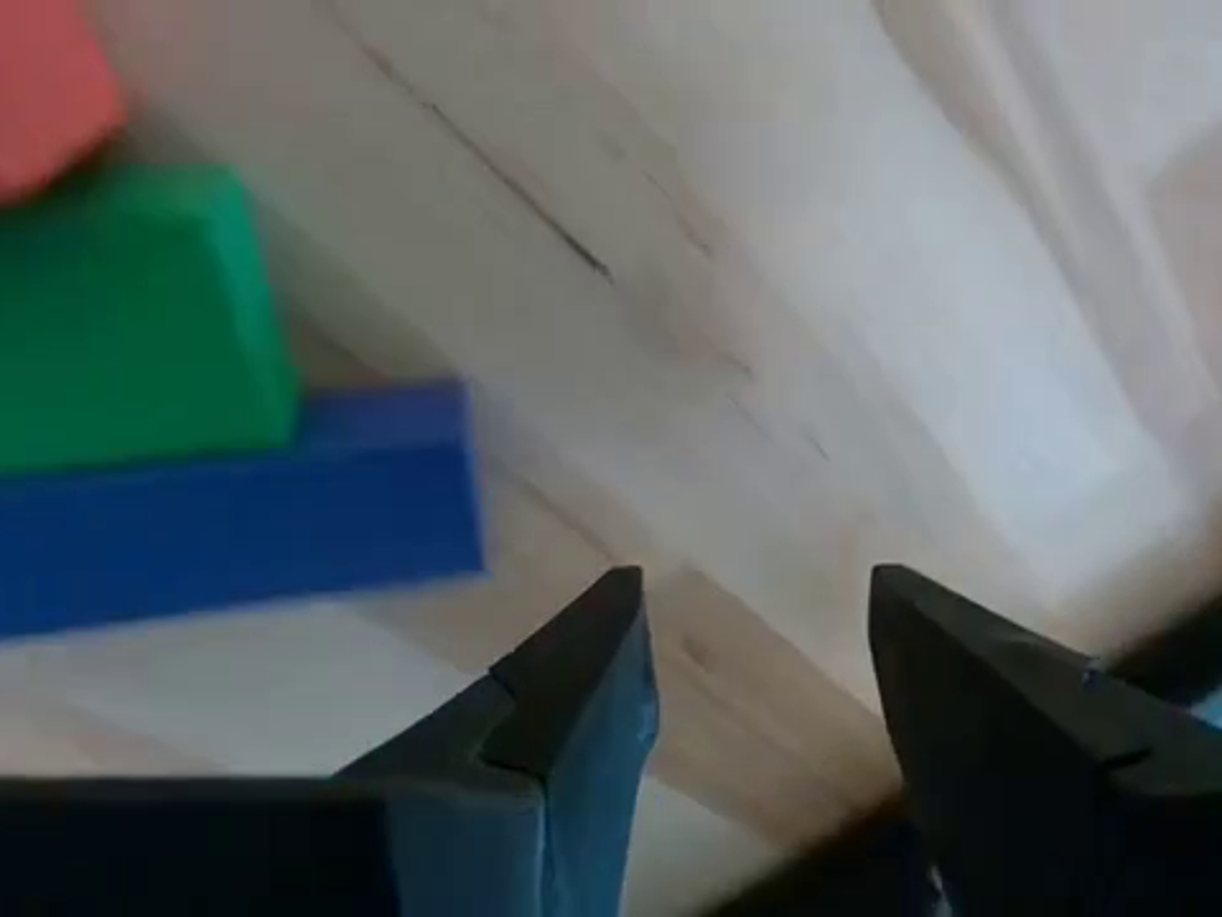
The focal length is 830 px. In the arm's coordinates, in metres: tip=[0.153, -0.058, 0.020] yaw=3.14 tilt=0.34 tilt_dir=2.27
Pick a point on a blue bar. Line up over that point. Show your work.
Blue bar: at (169, 536)
Going straight down, the gripper lands at: (717, 476)
Error right in the picture ≈ -0.070 m
Error up in the picture ≈ 0.017 m (as if seen from straight overhead; perspective puts the point's pixel below the landing spot)
Picture right, in the arm's axes = (cos(yaw), sin(yaw)) = (cos(3.14), sin(3.14)) = (-1.000, 0.002)
Picture up, in the arm's axes = (-sin(yaw), cos(yaw)) = (-0.002, -1.000)
Move = error right × picture right + error up × picture up = -0.070 × (-1.000, 0.002) + 0.017 × (-0.002, -1.000) = (0.070, -0.017) m
New position = tip + move = (0.153, -0.058) + (0.070, -0.017) = (0.223, -0.075) m
Distance to move = √(0.070² + (-0.017)²) = 0.072 m
Lined up to begin with (within 0.02 m)? 0.072 ≥ 0.02, so no
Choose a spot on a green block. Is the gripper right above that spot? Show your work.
Green block: at (70, 319)
Going straight down, the gripper lands at: (717, 476)
Error right in the picture ≈ -0.070 m
Error up in the picture ≈ 0.044 m
Picture right, in the arm's axes = (cos(yaw), sin(yaw)) = (cos(3.14), sin(3.14)) = (-1.000, 0.002)
Picture up, in the arm's axes = (-sin(yaw), cos(yaw)) = (-0.002, -1.000)
Move = error right × picture right + error up × picture up = -0.070 × (-1.000, 0.002) + 0.044 × (-0.002, -1.000) = (0.070, -0.044) m
New position = tip + move = (0.153, -0.058) + (0.070, -0.044) = (0.223, -0.102) m
Distance to move = √(0.070² + (-0.044)²) = 0.083 m
Lined up (within 0.02 m)? 0.083 ≥ 0.02, so no
